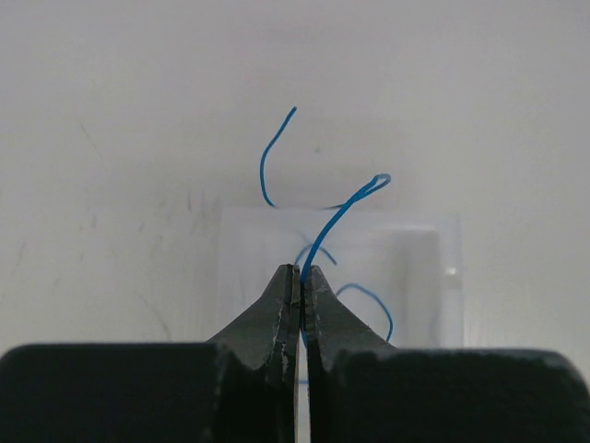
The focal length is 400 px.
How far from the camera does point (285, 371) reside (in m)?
0.066

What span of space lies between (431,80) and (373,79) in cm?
4.3

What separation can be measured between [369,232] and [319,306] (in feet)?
0.353

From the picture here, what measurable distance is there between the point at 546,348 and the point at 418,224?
142 millimetres

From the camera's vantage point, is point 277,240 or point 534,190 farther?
point 534,190

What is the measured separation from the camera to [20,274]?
29.2 centimetres

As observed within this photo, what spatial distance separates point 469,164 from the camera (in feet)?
0.911

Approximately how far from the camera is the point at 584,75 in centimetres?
28.3

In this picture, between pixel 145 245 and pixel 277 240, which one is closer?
pixel 277 240

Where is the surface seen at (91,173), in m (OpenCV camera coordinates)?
(-0.153, -0.036, 0.302)

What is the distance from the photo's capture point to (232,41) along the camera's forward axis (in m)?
0.314

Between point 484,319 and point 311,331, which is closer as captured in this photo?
point 311,331

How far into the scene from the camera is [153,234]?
0.288m

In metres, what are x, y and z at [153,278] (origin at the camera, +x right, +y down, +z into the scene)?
(-0.100, 0.040, 0.282)

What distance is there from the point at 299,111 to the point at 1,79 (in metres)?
0.245

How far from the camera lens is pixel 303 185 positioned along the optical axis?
0.285 metres

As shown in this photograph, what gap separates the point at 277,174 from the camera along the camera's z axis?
0.288m
